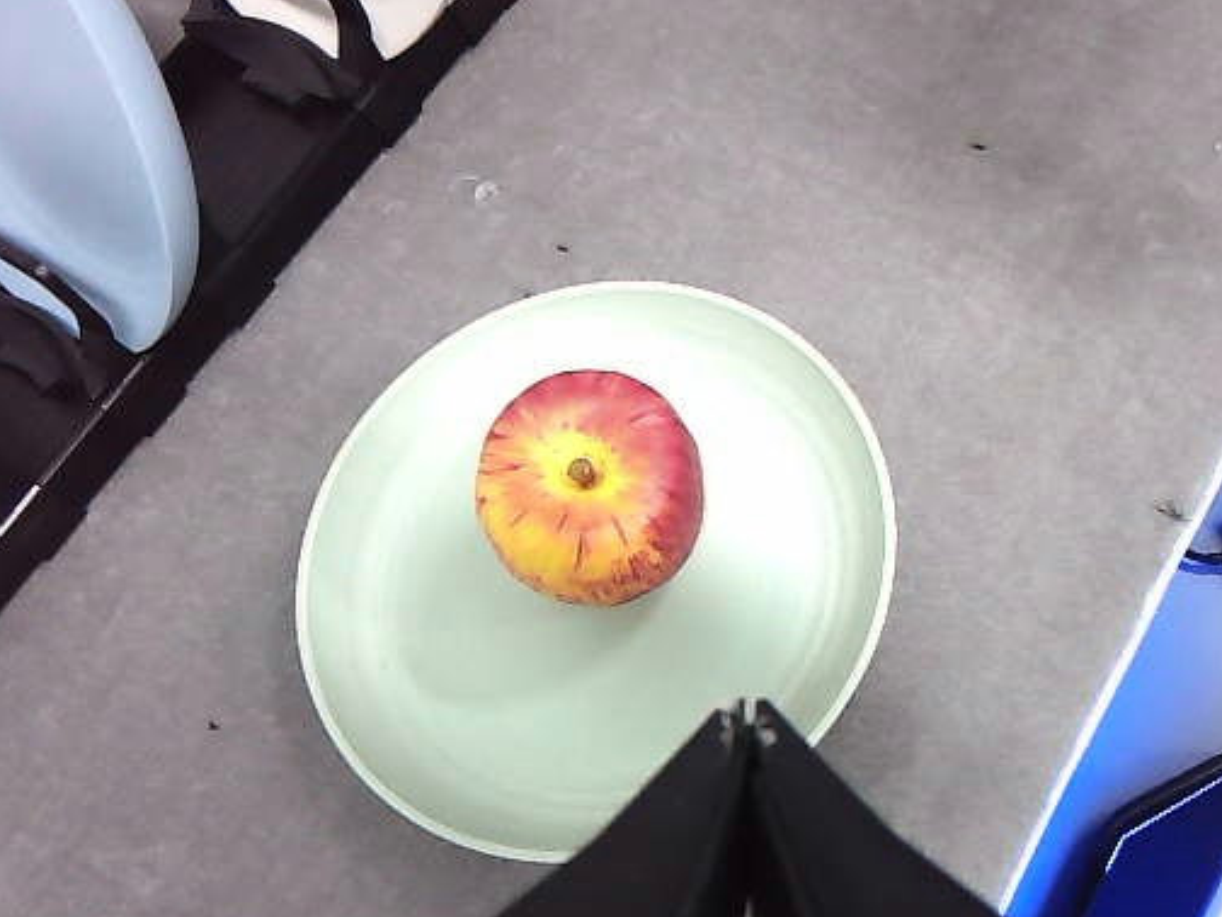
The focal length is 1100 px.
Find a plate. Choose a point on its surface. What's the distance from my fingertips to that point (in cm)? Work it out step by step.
Where the fingertips would meet: pixel (744, 738), depth: about 13.3 cm
Plate: pixel (498, 709), depth: about 36.4 cm
Forward = object depth - fingertip depth = 36.4 - 13.3 = 23.1 cm
Right of the fingertips: about -8.1 cm
Down from the fingertips: about 3.7 cm
Total distance = sqrt(forward^2 + right^2 + down^2) = sqrt(23.1^2 + (-8.1)^2 + 3.7^2) = 24.8 cm
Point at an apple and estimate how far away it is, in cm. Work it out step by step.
Position in the image: (590, 500)
Opposite edges: (589, 369), (589, 602)
Apparent size = 602 - 369 = 233 px
Physical size: about 7.4 cm
Distance from the camera = focal length * physical size / apparent size = 1100 * 7.4 / 233 = 34.9 cm
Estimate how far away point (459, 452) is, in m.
0.401
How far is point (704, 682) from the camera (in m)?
0.354
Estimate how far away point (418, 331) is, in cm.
43.1
